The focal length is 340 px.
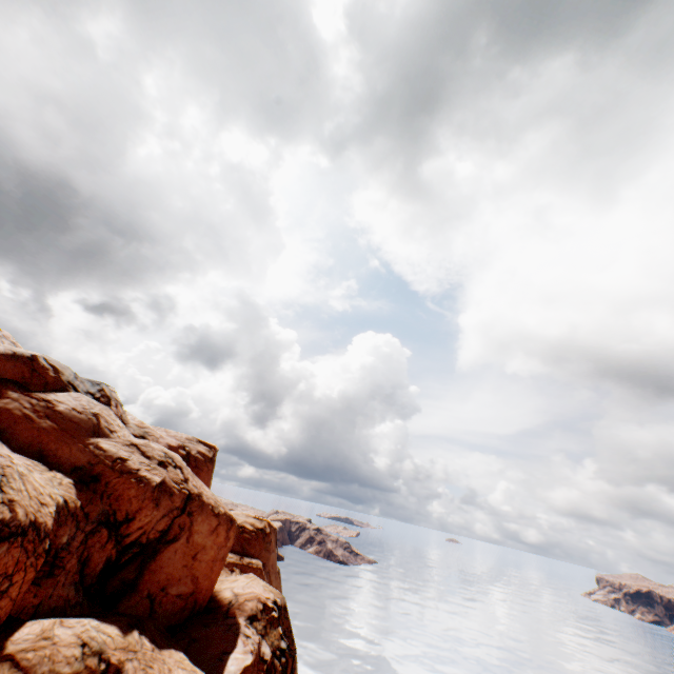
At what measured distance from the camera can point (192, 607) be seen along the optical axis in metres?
28.4

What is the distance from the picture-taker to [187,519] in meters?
28.9

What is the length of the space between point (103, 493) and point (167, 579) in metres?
9.57

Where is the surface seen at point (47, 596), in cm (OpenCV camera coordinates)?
(-1523, 1367, 1775)

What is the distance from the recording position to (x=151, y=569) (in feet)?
85.7

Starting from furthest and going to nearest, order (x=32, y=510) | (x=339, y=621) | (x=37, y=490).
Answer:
(x=339, y=621), (x=37, y=490), (x=32, y=510)

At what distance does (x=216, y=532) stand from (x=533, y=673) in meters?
81.2

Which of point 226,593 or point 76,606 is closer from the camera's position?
point 76,606

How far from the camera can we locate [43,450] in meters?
22.6

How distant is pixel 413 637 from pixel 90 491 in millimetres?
82556

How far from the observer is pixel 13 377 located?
25.0 metres

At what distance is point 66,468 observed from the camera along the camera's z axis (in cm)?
2294

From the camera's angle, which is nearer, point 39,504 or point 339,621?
point 39,504

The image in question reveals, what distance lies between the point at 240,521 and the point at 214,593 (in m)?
18.4

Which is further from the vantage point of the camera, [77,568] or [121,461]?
[121,461]

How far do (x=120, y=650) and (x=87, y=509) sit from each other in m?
8.66

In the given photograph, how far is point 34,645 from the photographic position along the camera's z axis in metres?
14.7

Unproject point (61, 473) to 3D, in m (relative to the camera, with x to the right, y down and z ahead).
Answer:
(-18.07, 8.95, 22.11)

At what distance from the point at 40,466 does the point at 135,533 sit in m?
7.79

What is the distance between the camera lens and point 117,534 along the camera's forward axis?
23281 mm

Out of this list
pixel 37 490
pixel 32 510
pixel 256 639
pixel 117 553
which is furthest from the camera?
pixel 256 639

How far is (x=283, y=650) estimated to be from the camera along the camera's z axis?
28.8 meters

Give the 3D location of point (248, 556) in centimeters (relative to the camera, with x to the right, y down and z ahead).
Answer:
(-1233, 3042, 4669)
